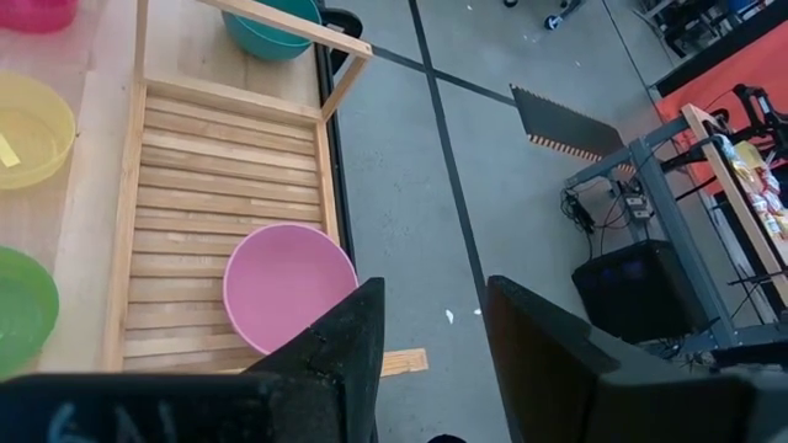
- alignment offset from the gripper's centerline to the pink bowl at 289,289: Left: 13.8cm, down: 18.6cm.
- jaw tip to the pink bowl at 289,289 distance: 39.9cm.
